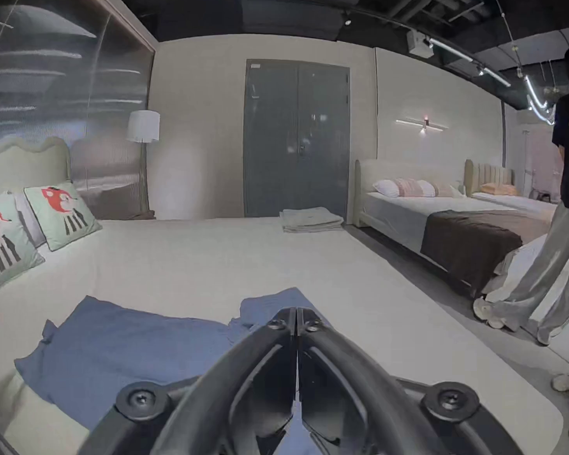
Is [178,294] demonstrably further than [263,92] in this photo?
No

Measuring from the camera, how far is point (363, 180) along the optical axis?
2735mm

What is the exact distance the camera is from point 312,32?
2.217 metres

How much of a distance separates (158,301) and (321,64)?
3.240 metres

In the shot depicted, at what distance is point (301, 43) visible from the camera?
2352 millimetres

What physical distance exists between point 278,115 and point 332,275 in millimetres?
2555

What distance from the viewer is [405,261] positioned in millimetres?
1828

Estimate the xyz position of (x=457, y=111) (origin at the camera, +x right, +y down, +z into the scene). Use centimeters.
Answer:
(309.4, -206.5, 276.8)

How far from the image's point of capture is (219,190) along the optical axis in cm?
279.9

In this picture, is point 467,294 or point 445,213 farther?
point 445,213

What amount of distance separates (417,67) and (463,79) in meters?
1.237

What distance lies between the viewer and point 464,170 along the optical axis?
3.072 meters

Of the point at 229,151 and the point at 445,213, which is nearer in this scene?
the point at 445,213

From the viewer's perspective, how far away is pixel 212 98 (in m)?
2.468

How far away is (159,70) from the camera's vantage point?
224.5 centimetres

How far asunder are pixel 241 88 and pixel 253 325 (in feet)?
9.527

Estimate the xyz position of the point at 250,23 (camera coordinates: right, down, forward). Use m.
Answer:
(-0.516, -2.618, 2.035)

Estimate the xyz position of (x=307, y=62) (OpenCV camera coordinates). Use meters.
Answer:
(0.278, -2.244, 2.447)

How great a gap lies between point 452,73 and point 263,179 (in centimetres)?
400.8

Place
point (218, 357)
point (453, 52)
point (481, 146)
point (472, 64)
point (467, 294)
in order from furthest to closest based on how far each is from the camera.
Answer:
point (481, 146) → point (472, 64) → point (453, 52) → point (467, 294) → point (218, 357)

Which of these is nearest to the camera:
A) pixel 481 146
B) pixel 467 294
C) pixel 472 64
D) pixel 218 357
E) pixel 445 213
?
pixel 218 357

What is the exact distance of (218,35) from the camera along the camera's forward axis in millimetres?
2204

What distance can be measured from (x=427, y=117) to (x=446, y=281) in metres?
2.789
